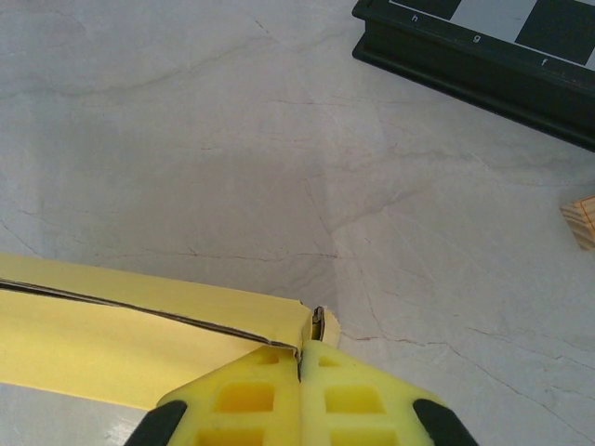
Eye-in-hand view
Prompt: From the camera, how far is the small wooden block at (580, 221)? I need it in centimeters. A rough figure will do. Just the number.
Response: 21

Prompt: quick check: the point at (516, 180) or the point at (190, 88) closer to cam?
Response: point at (516, 180)

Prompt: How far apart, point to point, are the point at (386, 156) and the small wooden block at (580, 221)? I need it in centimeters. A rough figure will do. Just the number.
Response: 12

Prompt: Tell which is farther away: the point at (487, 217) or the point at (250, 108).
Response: point at (250, 108)

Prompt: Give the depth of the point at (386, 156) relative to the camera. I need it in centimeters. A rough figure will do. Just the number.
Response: 25

